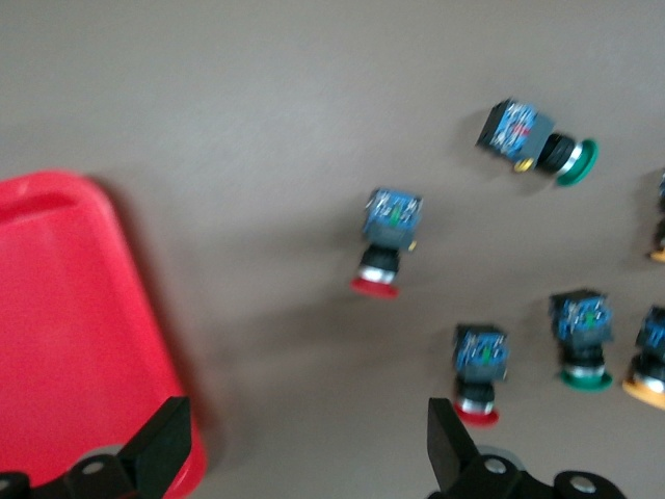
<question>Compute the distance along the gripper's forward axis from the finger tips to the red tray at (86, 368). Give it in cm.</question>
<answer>~14.6 cm</answer>
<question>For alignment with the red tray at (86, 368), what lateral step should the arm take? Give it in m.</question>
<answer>left 0.186 m</answer>
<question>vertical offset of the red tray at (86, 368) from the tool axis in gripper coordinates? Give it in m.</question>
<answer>down 0.041 m</answer>
